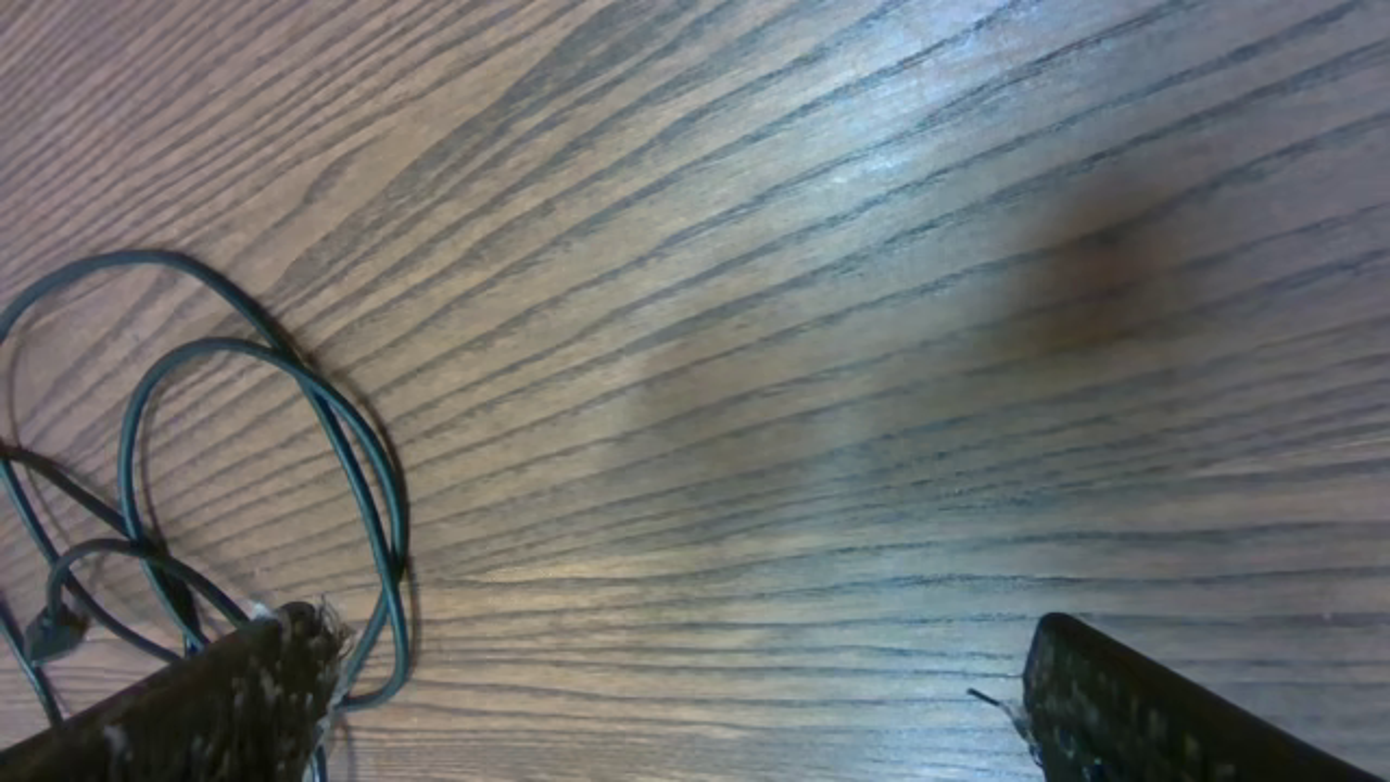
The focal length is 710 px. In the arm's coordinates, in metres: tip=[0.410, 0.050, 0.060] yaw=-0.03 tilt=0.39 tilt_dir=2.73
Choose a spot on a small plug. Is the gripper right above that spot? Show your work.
Small plug: at (55, 631)
Going straight down, the gripper lands at: (800, 464)
Error right in the picture ≈ -0.321 m
Error up in the picture ≈ -0.127 m
Picture right, in the arm's axes = (cos(yaw), sin(yaw)) = (cos(-0.03), sin(-0.03)) = (1.000, -0.030)
Picture up, in the arm's axes = (-sin(yaw), cos(yaw)) = (0.030, 1.000)
Move = error right × picture right + error up × picture up = -0.321 × (1.000, -0.030) + (-0.127) × (0.030, 1.000) = (-0.325, -0.117) m
Target = tip + move = (0.410, 0.050) + (-0.325, -0.117) = (0.085, -0.067) m
Length of the move = √((-0.325)² + (-0.117)²) = 0.345 m
Lined up (within 0.02 m)? 0.345 ≥ 0.02, so no
